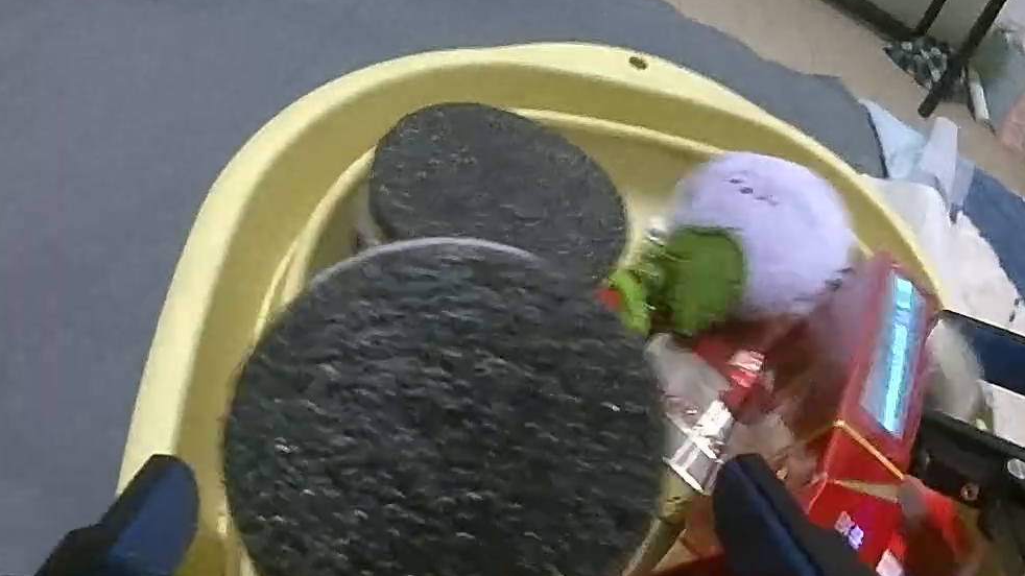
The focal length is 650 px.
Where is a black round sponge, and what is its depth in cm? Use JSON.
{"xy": [467, 170], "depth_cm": 14.3}
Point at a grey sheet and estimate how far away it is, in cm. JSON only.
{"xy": [130, 10], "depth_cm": 21.3}
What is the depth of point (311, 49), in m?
0.220
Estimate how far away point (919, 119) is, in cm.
129.2
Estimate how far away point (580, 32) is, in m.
0.263
